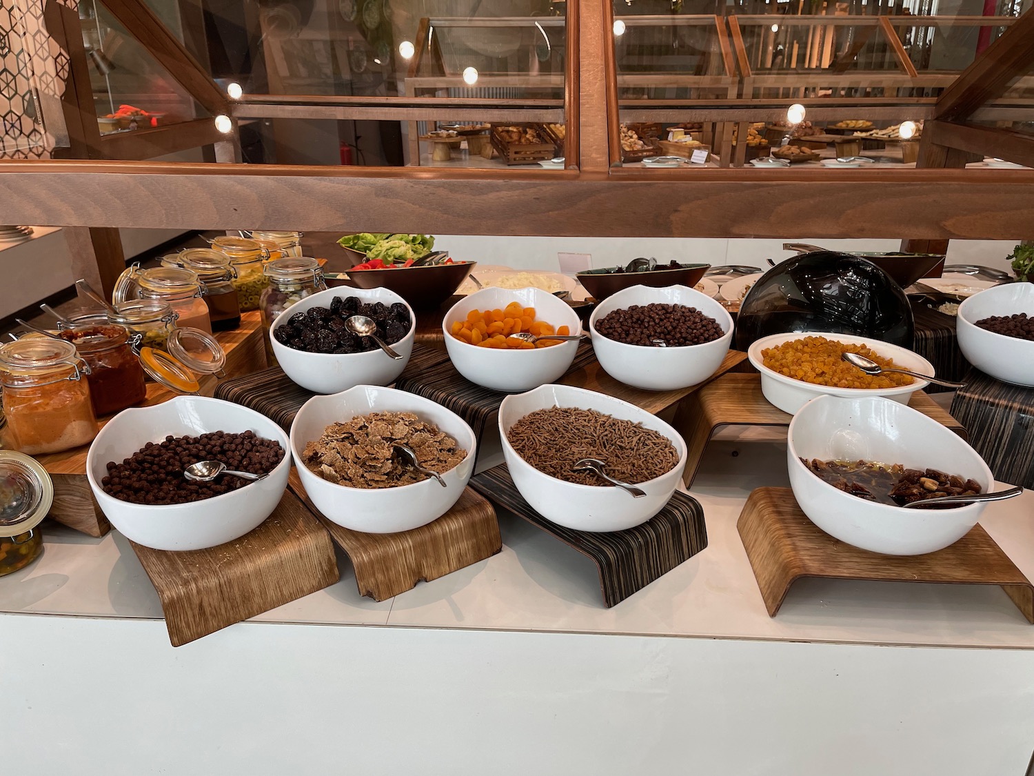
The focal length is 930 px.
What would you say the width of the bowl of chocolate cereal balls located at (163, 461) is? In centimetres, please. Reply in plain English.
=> The span of the bowl of chocolate cereal balls located at (163, 461) from edge to edge is 23 centimetres.
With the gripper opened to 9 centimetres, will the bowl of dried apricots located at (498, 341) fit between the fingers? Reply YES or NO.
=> NO.
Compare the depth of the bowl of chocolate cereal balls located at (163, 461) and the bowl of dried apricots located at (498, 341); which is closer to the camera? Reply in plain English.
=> In the comparison between the bowl of chocolate cereal balls located at (163, 461) and the bowl of dried apricots located at (498, 341), the closer to the camera is the bowl of chocolate cereal balls.
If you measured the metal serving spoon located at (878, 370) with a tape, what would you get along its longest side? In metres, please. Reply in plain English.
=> Along its longest axis, the metal serving spoon located at (878, 370) measures 0.17 metres.
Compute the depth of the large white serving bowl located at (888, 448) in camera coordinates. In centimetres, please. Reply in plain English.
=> The large white serving bowl located at (888, 448) is at a depth of 118 centimetres.
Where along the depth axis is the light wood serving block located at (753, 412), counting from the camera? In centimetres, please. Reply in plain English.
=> In this image, the depth of the light wood serving block located at (753, 412) is roughly 125 centimetres.
